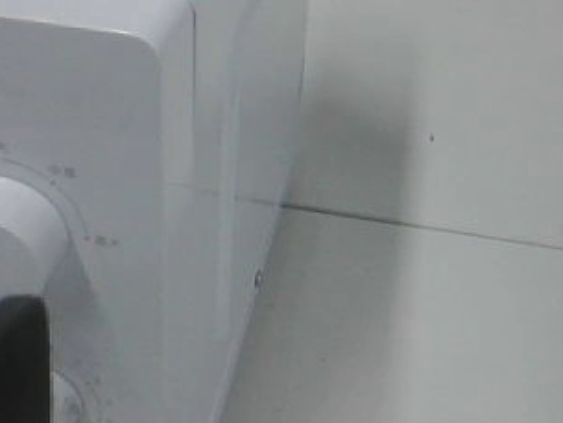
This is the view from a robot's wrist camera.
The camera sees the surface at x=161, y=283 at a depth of 26 cm.
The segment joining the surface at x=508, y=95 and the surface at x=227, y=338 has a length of 34 cm.
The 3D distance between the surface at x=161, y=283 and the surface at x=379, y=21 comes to 50 cm.
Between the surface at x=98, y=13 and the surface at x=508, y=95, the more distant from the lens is the surface at x=508, y=95.
